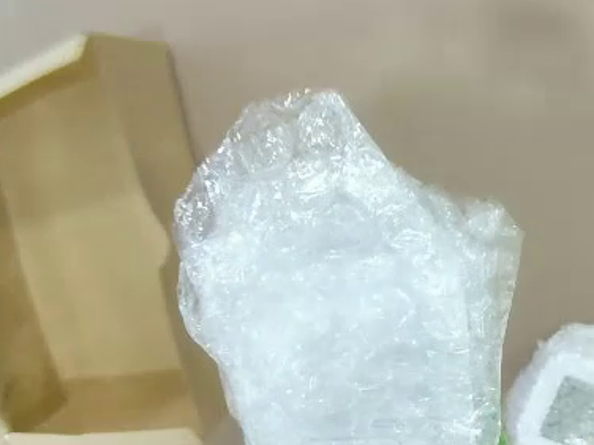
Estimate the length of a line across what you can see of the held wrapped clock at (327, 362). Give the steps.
Real span ≈ 5.9 cm
Endpoints: (203, 347), (499, 384)
Apparent span = √((499 − 203)² + (384 − 347)²) = 298 px
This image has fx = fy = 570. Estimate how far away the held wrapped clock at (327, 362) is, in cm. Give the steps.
Depth = focal length × real span ÷ apparent span = 570 × 5.9 ÷ 298 = 11.3 cm
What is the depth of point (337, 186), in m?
0.100
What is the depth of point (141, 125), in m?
0.303
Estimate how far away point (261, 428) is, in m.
0.112
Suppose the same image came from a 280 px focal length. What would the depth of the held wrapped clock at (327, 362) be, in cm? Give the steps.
Depth = focal length × real span ÷ apparent span = 280 × 5.9 ÷ 298 = 5.5 cm
